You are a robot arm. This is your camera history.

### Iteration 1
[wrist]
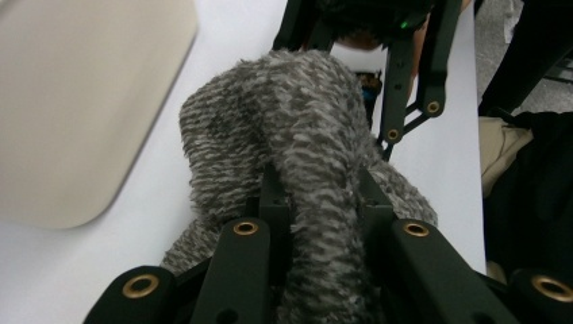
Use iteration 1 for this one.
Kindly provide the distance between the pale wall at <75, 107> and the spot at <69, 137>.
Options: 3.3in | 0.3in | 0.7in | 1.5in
0.7in
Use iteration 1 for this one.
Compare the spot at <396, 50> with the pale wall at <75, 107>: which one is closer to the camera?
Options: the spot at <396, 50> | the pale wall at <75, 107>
the spot at <396, 50>

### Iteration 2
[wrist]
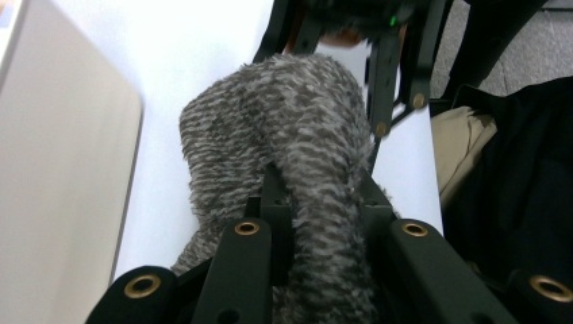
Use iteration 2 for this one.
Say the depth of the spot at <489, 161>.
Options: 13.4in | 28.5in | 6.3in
13.4in

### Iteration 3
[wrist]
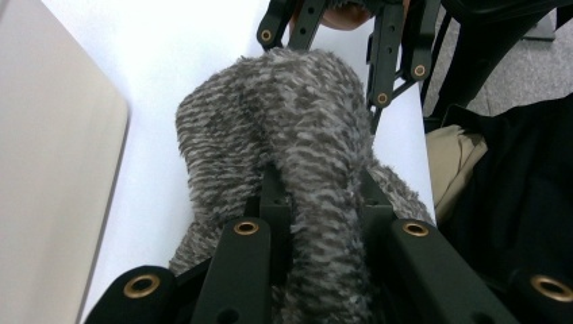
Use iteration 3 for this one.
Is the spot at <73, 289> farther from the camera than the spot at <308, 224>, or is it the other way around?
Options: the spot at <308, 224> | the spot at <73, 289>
the spot at <73, 289>

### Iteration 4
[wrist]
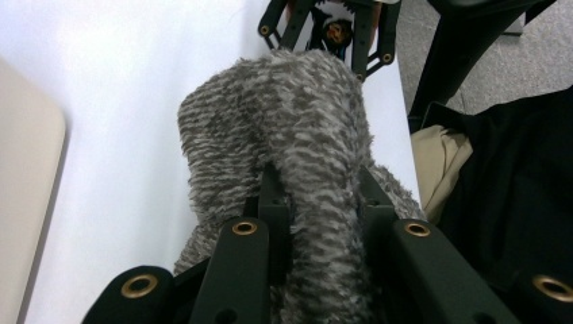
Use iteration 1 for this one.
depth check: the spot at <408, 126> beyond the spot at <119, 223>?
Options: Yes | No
No
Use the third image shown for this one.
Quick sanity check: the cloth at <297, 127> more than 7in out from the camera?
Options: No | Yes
No

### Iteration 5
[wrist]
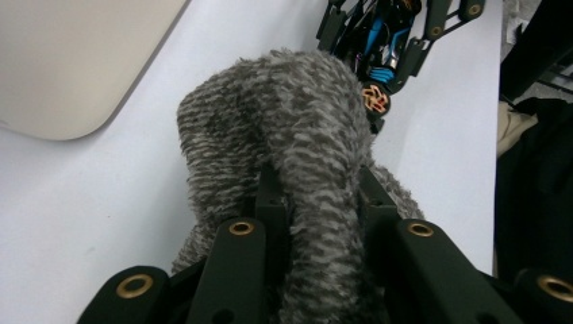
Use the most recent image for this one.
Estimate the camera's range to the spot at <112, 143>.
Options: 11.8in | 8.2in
8.2in
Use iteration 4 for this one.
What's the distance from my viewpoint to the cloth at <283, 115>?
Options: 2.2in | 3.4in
3.4in

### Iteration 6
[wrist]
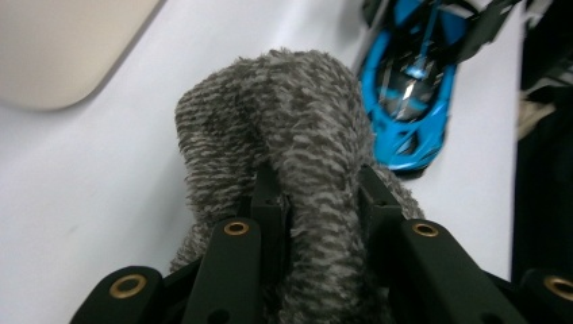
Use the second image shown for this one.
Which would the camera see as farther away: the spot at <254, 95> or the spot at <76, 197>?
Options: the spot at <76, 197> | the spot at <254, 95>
the spot at <76, 197>
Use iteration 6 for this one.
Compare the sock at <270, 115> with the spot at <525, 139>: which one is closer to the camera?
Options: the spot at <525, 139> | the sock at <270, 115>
the sock at <270, 115>
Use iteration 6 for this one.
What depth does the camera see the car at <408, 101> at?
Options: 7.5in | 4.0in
7.5in
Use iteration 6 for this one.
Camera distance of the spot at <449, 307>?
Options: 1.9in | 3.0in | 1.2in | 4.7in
1.9in
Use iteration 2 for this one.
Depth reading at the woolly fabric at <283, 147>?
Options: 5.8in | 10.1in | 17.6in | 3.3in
3.3in
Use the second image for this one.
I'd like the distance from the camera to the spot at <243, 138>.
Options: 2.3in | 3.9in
3.9in
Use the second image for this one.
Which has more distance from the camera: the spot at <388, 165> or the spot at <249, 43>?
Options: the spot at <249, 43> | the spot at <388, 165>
the spot at <249, 43>
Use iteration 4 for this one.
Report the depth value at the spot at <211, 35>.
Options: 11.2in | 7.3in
11.2in
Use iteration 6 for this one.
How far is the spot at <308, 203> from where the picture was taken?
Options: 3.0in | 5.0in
3.0in
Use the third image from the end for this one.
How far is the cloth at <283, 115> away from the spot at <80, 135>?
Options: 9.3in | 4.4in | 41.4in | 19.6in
9.3in
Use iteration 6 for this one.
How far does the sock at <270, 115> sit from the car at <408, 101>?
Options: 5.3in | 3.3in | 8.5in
5.3in
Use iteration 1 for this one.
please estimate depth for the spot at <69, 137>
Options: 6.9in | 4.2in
6.9in
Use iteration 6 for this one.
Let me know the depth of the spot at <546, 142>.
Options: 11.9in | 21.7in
11.9in
